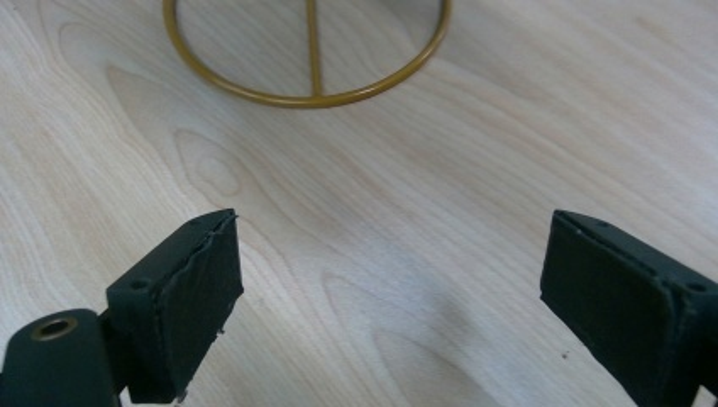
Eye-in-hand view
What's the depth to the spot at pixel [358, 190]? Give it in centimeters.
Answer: 16.0 cm.
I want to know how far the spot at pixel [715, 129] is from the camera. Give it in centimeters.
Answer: 17.7 cm.
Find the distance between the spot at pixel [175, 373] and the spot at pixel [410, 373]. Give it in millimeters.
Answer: 90 mm.
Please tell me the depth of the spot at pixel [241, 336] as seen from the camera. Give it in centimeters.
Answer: 13.6 cm.
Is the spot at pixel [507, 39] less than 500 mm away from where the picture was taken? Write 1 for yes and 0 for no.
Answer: 1
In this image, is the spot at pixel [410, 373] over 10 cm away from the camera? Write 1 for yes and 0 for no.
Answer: 1
